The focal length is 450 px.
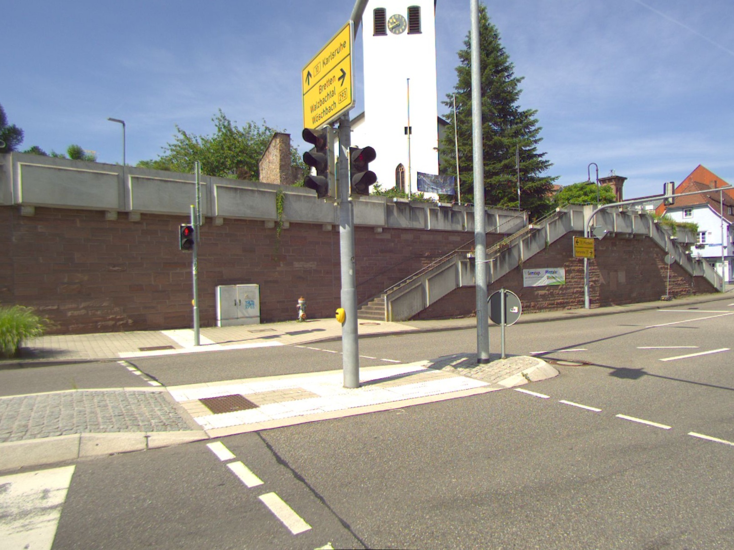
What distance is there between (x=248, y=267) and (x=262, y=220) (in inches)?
67.5

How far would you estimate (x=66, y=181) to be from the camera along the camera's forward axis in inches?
478

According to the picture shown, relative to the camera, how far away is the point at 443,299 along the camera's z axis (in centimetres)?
1818

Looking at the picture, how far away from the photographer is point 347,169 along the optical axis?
19.3 feet

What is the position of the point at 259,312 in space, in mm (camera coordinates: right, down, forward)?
(-3837, 1303, 16187)

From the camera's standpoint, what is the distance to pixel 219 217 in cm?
1502

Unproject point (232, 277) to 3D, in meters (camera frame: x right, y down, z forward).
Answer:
(-4.63, 0.08, 15.61)

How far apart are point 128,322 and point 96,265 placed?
5.98ft

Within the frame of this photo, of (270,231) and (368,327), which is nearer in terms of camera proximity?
(368,327)

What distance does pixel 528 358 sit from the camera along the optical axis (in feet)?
24.2

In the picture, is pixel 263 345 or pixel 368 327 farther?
pixel 368 327

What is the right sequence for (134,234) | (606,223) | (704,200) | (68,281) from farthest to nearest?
(704,200) > (606,223) > (134,234) > (68,281)

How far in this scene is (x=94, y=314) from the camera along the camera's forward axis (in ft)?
42.3

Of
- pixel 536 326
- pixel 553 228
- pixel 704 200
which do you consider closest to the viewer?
pixel 536 326

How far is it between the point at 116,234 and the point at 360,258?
9.20 meters

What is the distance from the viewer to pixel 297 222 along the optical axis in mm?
17287

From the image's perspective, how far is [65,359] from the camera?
910cm

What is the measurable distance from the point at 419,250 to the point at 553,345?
11.7 metres

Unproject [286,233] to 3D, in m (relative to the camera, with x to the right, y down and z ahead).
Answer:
(-3.04, -1.48, 16.95)

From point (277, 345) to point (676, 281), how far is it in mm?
32173

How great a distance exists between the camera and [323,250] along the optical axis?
59.1 ft

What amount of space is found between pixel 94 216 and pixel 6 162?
226cm

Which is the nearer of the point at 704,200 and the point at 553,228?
the point at 553,228
